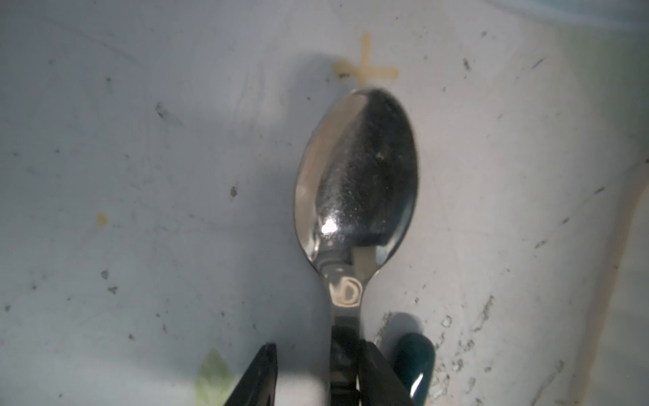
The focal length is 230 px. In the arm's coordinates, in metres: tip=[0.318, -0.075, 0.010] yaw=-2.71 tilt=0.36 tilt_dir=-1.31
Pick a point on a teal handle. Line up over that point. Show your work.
Teal handle: at (412, 358)
Where the gripper would land: (318, 342)
Gap right in the image ≈ 0.038 m
Gap up in the image ≈ -0.003 m
Image right, in the arm's axes = (cos(yaw), sin(yaw)) = (cos(-2.71), sin(-2.71)) = (-0.908, -0.418)
Image up, in the arm's axes = (-sin(yaw), cos(yaw)) = (0.418, -0.908)
Move = gap right × image right + gap up × image up = 0.038 × (-0.908, -0.418) + (-0.003) × (0.418, -0.908) = (-0.036, -0.013) m
New position = tip + move = (0.318, -0.075) + (-0.036, -0.013) = (0.282, -0.088) m
Length of the move = √((-0.036)² + (-0.013)²) = 0.038 m
Lined up before the move (within 0.02 m)? 0.038 ≥ 0.02, so no
